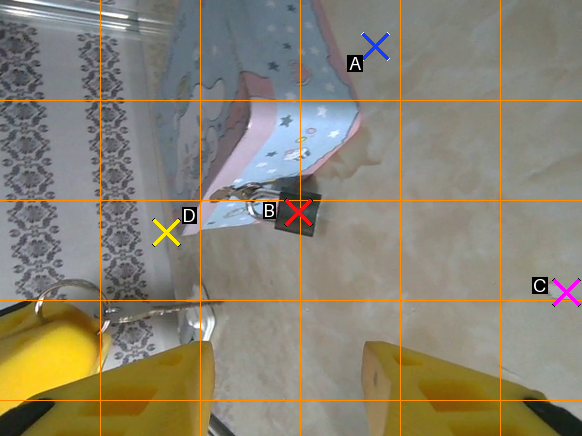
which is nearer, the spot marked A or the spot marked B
spot marked A
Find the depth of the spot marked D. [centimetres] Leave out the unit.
66.6
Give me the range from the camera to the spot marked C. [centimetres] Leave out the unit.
13.7
